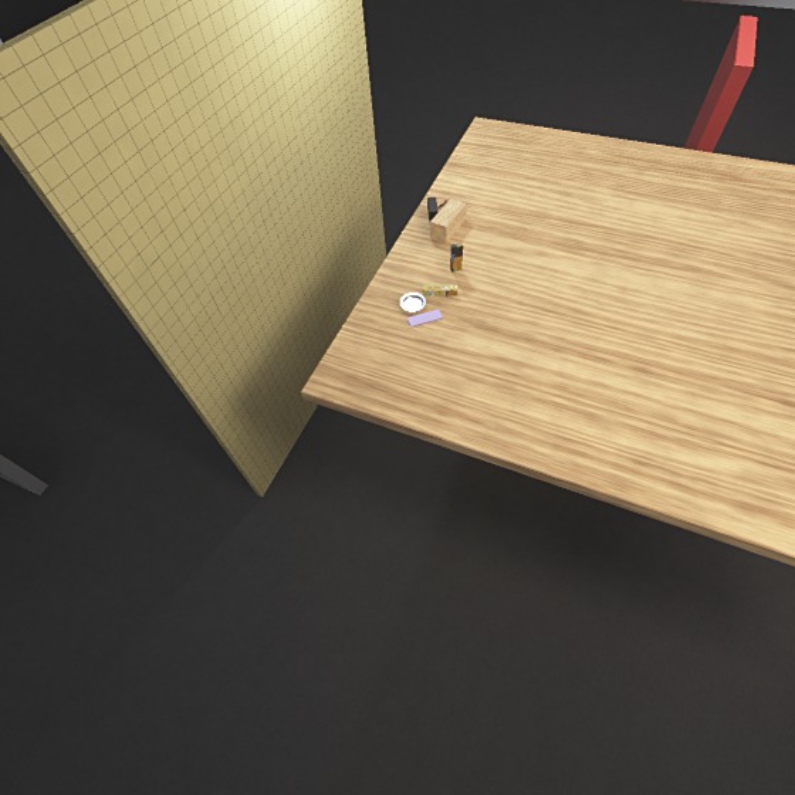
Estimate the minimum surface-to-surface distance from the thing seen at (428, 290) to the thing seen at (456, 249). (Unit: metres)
0.057

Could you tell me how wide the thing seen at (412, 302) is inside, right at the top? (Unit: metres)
0.046

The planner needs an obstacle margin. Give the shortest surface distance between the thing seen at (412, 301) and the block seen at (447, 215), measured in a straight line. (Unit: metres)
0.186

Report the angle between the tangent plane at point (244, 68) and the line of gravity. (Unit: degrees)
0

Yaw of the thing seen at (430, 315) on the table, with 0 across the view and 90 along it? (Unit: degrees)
17

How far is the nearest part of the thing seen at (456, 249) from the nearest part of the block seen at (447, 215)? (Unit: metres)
0.088

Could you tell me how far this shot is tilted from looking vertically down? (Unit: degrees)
34

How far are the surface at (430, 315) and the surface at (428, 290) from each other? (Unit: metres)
0.064

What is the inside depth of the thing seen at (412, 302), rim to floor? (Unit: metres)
0.006

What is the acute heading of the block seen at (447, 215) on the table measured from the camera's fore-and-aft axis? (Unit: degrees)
37

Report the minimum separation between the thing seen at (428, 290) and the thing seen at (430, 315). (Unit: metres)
0.043

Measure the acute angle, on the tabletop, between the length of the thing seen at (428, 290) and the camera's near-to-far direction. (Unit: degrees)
82

